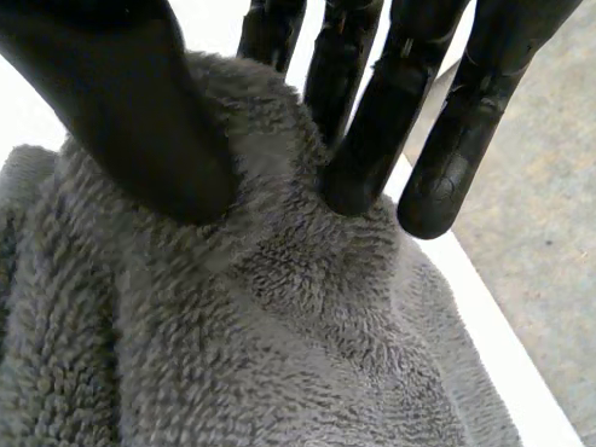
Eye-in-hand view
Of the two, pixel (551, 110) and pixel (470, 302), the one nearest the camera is pixel (470, 302).
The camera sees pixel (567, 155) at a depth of 65.1 centimetres.
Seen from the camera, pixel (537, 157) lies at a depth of 67.9 centimetres.
